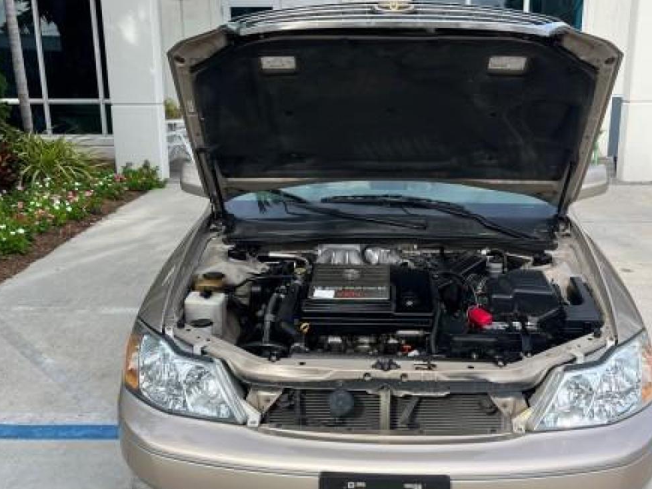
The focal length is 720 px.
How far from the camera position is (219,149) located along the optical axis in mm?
3409

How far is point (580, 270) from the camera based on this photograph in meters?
3.13

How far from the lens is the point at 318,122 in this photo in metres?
3.39

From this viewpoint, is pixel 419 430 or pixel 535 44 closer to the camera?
pixel 419 430

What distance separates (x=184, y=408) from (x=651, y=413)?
1544 millimetres

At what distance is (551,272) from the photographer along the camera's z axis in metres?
3.28

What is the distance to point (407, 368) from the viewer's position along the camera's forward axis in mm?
2396

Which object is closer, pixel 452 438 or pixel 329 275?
pixel 452 438

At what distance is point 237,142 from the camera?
135 inches

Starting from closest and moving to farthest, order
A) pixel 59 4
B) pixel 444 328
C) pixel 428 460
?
pixel 428 460 → pixel 444 328 → pixel 59 4

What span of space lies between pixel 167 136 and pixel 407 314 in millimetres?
8740

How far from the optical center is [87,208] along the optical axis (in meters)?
8.48

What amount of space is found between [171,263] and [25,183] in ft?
22.7

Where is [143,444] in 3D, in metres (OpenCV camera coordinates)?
(-0.58, 0.64, 2.32)

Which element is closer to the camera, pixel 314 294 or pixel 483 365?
pixel 483 365

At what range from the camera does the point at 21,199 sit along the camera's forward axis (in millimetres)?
8247

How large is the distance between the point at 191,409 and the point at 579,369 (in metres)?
1.28

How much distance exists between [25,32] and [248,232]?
10.8 meters

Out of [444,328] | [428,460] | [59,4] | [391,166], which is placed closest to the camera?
[428,460]

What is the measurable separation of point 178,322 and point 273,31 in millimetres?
1159

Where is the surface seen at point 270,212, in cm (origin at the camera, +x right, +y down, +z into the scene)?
(-26, -15, 343)

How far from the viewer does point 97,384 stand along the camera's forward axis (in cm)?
423

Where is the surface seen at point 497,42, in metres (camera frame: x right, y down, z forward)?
(0.67, -0.79, 2.84)
